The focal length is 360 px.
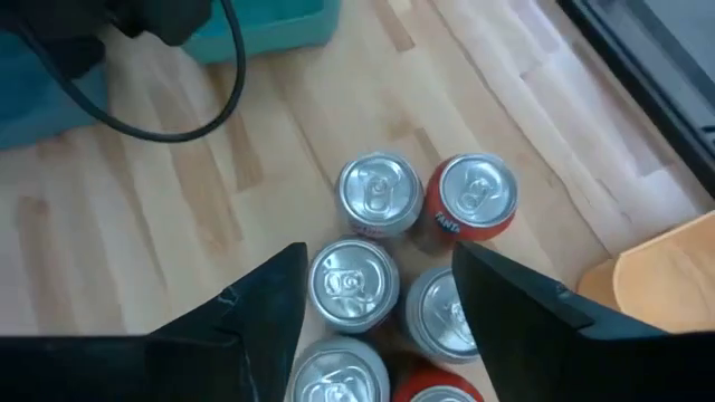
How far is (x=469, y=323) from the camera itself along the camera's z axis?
0.318ft

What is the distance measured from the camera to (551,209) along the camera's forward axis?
0.368 metres

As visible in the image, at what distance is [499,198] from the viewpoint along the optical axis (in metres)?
0.248

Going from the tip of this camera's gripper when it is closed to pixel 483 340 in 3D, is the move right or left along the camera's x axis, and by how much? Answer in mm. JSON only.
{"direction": "right", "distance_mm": 21}

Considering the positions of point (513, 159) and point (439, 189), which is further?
point (513, 159)

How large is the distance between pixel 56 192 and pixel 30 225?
4.0cm

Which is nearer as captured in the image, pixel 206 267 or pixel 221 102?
pixel 206 267

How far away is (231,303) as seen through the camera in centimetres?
6.8

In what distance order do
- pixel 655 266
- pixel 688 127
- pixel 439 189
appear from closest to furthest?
1. pixel 439 189
2. pixel 655 266
3. pixel 688 127

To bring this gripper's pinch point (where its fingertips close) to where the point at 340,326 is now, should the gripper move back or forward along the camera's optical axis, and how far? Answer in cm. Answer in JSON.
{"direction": "forward", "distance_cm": 12.1}

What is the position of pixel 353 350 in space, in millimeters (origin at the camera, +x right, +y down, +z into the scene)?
(-1, 94, 226)

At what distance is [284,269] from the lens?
84 millimetres

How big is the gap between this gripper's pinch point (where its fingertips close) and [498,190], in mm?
167

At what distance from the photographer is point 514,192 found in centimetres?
24.9

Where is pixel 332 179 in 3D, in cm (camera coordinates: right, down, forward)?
(-2.4, -2.1, 38.3)

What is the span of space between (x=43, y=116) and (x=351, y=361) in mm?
387

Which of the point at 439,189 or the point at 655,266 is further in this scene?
the point at 655,266

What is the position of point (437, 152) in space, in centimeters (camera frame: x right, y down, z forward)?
(8.8, -5.0, 38.9)

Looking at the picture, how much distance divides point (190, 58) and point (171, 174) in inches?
5.76

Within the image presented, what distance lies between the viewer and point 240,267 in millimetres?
358

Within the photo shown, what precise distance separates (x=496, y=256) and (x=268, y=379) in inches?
2.41

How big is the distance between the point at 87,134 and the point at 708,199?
0.662 m

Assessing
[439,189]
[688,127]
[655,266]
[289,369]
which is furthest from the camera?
[688,127]

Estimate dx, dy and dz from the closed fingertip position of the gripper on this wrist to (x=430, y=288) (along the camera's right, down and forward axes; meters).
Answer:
(0.038, 0.039, 0.124)

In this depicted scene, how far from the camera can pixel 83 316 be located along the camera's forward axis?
347 millimetres

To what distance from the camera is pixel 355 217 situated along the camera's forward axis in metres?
0.247

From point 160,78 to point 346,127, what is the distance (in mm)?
227
